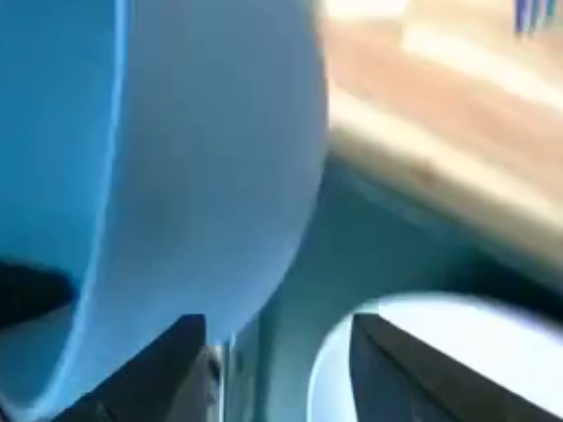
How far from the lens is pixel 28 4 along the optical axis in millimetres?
205

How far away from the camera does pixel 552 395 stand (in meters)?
0.279

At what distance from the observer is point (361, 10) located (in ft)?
1.007

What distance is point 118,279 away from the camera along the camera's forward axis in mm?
119

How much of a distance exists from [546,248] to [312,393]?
17.1 centimetres

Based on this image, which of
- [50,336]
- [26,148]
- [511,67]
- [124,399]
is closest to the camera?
[124,399]

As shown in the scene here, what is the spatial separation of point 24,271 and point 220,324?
0.268 feet

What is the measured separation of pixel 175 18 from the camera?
0.381 ft

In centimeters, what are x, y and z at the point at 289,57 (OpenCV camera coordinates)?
(0.1, -3.3, 14.1)

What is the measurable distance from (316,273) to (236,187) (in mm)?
269

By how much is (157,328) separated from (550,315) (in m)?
0.197

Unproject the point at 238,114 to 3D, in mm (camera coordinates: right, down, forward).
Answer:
(-9, -19, 129)

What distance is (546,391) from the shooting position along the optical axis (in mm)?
281

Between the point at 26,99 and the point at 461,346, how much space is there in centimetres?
21.9

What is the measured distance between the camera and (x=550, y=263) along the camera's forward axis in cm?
26.5

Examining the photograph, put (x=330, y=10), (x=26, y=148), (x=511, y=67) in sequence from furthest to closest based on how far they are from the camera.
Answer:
(x=330, y=10), (x=511, y=67), (x=26, y=148)

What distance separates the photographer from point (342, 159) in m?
0.344

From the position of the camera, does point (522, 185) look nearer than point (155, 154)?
No

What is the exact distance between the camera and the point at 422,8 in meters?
0.280

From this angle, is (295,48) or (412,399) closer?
(412,399)

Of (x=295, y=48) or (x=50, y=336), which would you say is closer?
(x=295, y=48)

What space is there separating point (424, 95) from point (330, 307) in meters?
0.156

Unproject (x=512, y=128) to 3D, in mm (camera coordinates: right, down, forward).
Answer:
(93, -33, 267)
